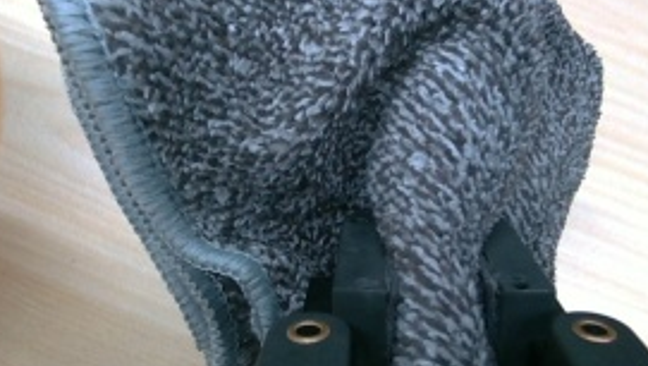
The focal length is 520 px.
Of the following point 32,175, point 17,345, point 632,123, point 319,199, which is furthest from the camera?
point 632,123

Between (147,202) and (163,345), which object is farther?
(163,345)

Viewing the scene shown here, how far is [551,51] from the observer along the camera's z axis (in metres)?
0.104

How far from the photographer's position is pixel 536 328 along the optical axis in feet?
0.236

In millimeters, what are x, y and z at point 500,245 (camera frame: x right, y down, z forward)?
(30, 11, 85)

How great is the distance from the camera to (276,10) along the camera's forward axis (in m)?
0.092

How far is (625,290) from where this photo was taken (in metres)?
0.193

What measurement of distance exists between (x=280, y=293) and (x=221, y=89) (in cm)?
3.6

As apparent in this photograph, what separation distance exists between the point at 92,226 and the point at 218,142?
12.3 cm

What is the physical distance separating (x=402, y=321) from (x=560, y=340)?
22 millimetres

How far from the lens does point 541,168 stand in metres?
0.107

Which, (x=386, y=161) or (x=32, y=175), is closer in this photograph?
(x=386, y=161)

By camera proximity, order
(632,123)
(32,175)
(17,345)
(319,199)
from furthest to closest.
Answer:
(632,123) → (32,175) → (17,345) → (319,199)

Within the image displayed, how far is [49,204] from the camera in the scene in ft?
0.640

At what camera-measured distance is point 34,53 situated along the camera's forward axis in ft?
0.757

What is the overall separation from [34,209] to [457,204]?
166mm

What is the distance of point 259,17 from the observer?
0.092 meters

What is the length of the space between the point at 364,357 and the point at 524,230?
0.047m

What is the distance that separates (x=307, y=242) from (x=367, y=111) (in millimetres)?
26

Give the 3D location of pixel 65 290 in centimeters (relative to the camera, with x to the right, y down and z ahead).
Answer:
(-8.5, 3.6, 17.9)

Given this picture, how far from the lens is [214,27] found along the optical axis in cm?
8.9

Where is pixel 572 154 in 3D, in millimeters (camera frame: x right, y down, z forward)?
(60, -7, 121)
